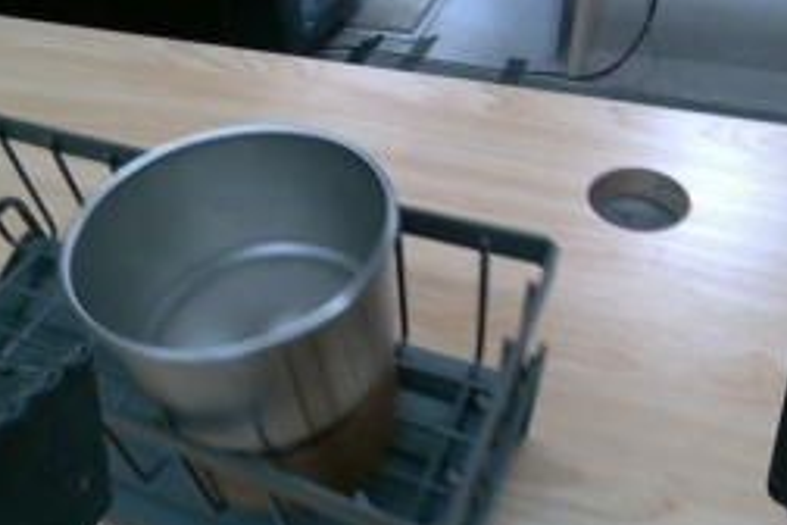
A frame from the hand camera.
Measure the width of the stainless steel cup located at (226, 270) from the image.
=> Probably around 7.6 centimeters.
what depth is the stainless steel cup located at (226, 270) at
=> That's 20.5 centimeters.
